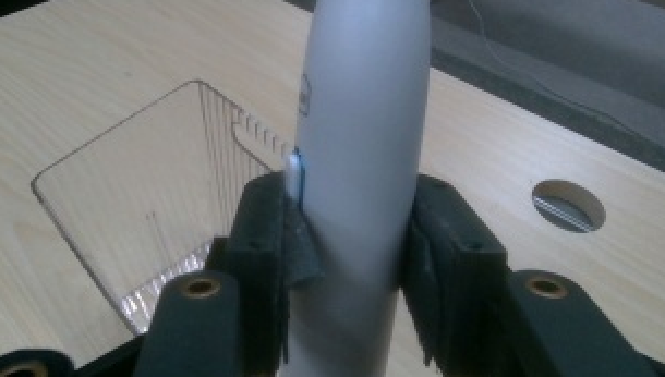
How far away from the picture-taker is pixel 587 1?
2.04 m

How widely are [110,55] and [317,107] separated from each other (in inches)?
16.40

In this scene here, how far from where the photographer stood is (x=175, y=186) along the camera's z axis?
0.25 metres

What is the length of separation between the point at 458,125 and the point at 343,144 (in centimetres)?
33.4

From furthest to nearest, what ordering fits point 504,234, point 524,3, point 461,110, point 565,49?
point 524,3 → point 565,49 → point 461,110 → point 504,234

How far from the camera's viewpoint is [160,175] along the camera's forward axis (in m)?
0.24

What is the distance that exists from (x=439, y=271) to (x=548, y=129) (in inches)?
14.44

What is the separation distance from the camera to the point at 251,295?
7.2 centimetres

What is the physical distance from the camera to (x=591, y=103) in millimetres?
1570

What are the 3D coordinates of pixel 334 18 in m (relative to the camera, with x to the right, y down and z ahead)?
(0.000, -0.029, 0.080)

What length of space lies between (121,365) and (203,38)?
442mm

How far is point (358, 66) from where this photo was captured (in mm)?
79

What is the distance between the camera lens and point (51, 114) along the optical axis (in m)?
0.37

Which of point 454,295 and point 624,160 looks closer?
point 454,295

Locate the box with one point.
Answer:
(155, 201)

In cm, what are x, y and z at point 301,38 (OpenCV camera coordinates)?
(-3.1, -15.1, 47.1)

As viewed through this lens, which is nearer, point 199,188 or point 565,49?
point 199,188

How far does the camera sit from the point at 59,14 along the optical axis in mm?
472
